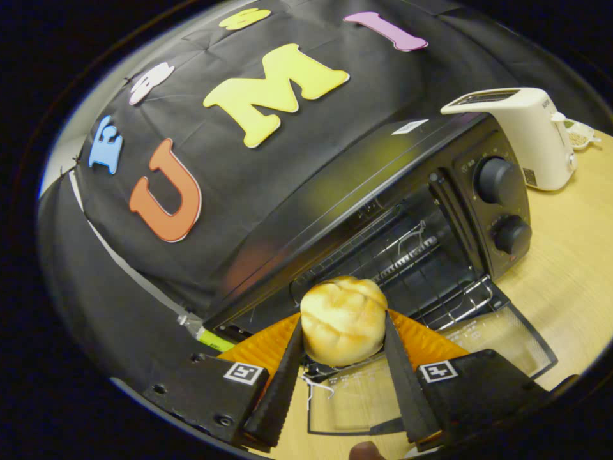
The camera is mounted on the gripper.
In this image, the depth of the surface at x=342, y=129 is roughly 0.455 m.
In this image, the depth of the open toaster oven @ x=378, y=192 is roughly 0.114 m.
From the viewpoint of this photo, the dropped-down door @ x=492, y=338 is 0.114 m away.
In this image, the depth of the bun @ x=343, y=319 is roughly 0.118 m.
The distance between the lens and the surface at x=441, y=140 is 0.096 m.
Relative to the camera, the surface at x=209, y=321 sits at a depth of 0.177 m.
